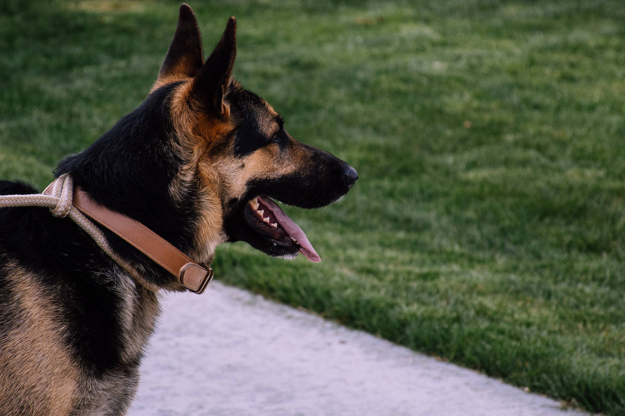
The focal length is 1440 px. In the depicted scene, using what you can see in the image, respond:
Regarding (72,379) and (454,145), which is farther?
(454,145)

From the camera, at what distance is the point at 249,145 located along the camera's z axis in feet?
18.3

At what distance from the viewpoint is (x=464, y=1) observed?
81.3 ft

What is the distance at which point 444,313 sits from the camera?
9.05m

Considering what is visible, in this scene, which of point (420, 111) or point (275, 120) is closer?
point (275, 120)

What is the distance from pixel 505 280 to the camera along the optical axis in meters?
10.3

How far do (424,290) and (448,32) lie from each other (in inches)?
504

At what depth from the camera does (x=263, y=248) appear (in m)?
5.87

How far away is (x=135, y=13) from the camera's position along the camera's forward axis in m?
24.4

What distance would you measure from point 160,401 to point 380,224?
19.7ft

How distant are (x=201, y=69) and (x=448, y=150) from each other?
1065cm

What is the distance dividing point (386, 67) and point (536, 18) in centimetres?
382

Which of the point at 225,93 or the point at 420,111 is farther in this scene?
the point at 420,111

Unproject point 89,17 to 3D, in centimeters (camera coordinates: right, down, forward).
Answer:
(-366, -313, 2359)

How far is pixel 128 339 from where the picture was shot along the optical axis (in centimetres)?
501

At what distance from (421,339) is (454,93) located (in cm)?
983

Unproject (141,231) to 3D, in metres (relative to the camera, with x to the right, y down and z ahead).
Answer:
(-0.59, 0.08, 4.99)

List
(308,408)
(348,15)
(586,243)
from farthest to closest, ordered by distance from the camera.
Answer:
1. (348,15)
2. (586,243)
3. (308,408)

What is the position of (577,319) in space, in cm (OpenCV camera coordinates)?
(167, 70, 911)

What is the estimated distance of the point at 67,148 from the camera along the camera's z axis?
15164 mm

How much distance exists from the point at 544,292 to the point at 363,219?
3.42 meters

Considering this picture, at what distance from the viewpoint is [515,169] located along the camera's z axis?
1414cm

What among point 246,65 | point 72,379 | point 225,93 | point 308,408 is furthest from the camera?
point 246,65
